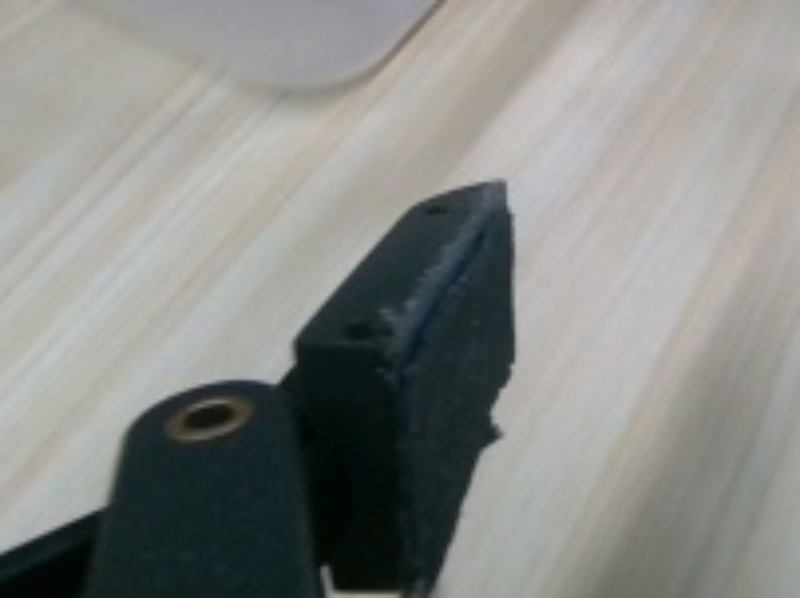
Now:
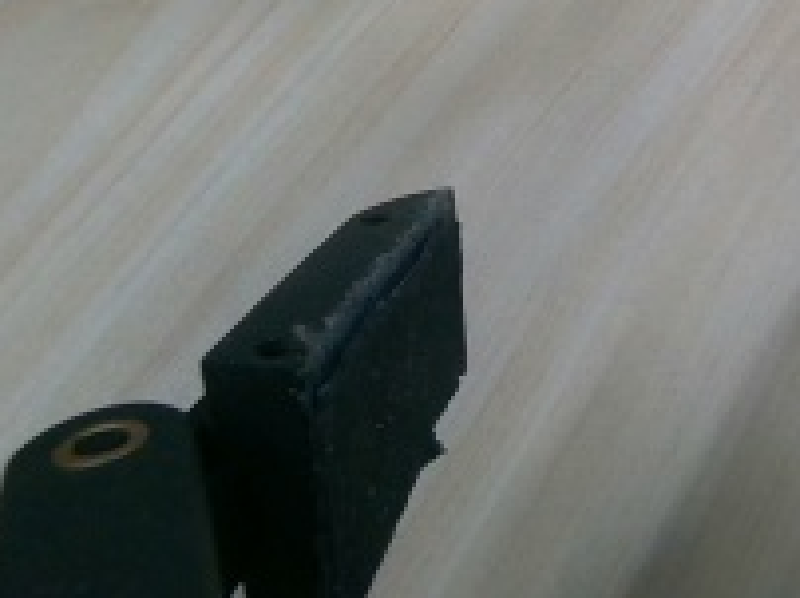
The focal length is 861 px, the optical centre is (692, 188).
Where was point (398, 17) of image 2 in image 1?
[247, 177]
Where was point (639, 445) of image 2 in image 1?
[451, 588]
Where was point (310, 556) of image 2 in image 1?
on the gripper
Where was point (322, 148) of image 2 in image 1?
[163, 308]
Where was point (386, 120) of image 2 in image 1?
[227, 278]
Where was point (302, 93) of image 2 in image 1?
[148, 254]
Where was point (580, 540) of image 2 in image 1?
out of view
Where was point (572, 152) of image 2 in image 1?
hidden
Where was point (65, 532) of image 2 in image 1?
on the gripper
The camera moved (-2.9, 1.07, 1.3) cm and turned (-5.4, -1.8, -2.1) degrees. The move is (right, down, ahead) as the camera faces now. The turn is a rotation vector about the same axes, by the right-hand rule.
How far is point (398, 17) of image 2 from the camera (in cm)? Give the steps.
In image 1: (247, 177)
Lens distortion: small
Corrected for the turn = (247, 177) rotated by (5.4, 1.8, 2.1) degrees = (280, 81)
Disparity in x = 280 − 398 = -118 px
Pixels from centre = 280 − 692 = -412 px
Depth = (focal length × move right − pixels from centre × move ahead) / disparity = (861 × (-2.9) − (-412) × 1.3) / (-118) = (-2496.9 − (-535.6)) / (-118) = -1961.3 / (-118) = 16.6 cm
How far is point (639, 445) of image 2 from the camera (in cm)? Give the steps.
In image 1: (451, 588)
Lens distortion: small
Corrected for the turn = (451, 588) rotated by (5.4, 1.8, 2.1) degrees = (476, 482)
Disparity in x = 476 − 639 = -163 px
Pixels from centre = 476 − 692 = -216 px
Depth = (focal length × move right − pixels from centre × move ahead) / disparity = (861 × (-2.9) − (-216) × 1.3) / (-163) = (-2496.9 − (-280.8)) / (-163) = -2216.1 / (-163) = 13.6 cm
